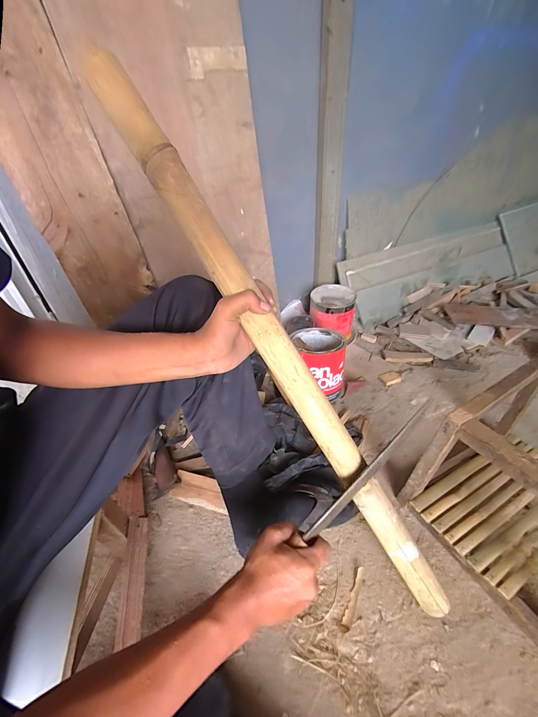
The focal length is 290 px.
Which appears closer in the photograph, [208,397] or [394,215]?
[208,397]

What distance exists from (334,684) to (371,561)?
17.4 centimetres

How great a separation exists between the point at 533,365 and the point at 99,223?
90.9cm

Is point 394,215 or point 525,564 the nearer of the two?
point 525,564

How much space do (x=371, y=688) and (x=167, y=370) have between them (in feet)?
1.739

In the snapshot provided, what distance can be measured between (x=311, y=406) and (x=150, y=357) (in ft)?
0.681

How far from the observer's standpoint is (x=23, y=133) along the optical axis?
543mm

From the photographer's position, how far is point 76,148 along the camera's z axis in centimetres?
59.5

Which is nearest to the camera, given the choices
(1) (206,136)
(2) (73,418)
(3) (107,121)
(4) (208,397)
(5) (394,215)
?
(2) (73,418)

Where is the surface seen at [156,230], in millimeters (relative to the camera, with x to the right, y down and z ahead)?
(-288, -327, 730)

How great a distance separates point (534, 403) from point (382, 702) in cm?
75.2

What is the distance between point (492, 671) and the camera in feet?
1.322

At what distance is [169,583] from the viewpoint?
1.770 feet

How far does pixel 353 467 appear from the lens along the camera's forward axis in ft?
1.247

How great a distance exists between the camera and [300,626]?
1.540 ft

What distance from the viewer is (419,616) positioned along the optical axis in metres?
0.452

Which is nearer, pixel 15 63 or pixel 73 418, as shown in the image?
pixel 73 418

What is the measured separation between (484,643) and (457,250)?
4.245 feet

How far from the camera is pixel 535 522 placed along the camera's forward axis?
51.8 centimetres

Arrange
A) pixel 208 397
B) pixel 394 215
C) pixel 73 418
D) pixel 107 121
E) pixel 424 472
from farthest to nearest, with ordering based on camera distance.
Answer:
pixel 394 215 > pixel 107 121 > pixel 424 472 > pixel 208 397 > pixel 73 418

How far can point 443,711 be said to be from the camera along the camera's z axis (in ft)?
1.238

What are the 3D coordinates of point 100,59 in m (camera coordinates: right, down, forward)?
(-0.166, -0.293, 0.282)

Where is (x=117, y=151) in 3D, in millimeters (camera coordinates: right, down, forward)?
(-336, -455, 631)
